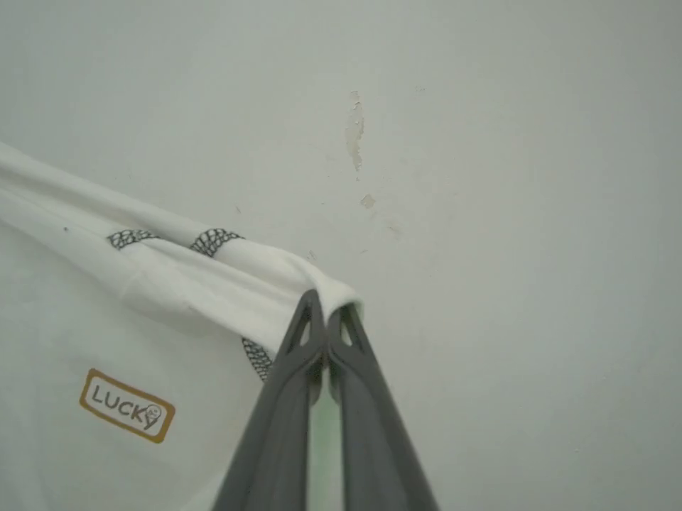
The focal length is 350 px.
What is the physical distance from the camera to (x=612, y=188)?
12.31 inches

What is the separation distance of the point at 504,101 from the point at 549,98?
0.127 feet

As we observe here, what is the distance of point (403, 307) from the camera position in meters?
0.327

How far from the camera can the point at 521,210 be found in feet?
1.073

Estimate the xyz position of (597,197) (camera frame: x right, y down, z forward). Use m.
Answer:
(0.229, -0.052, 0.317)

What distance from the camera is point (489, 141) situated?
0.323 metres

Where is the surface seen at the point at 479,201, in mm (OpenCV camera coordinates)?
(128, -50, 328)

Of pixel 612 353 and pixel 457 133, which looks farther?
pixel 612 353

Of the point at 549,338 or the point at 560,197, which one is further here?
the point at 549,338

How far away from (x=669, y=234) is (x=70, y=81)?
0.595 meters

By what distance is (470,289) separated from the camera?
0.334 m

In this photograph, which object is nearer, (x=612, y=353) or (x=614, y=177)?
(x=614, y=177)

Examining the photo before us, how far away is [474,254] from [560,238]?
8.1 centimetres

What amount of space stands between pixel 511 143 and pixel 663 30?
0.156 metres

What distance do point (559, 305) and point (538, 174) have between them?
0.480ft

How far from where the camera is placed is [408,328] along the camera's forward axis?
1.069ft

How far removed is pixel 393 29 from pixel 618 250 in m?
0.289

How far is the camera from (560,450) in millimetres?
339

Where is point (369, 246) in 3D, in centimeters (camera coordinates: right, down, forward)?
(2.5, -0.8, 32.3)

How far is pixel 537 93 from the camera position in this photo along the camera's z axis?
315mm

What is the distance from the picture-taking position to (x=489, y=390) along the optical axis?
0.329 metres
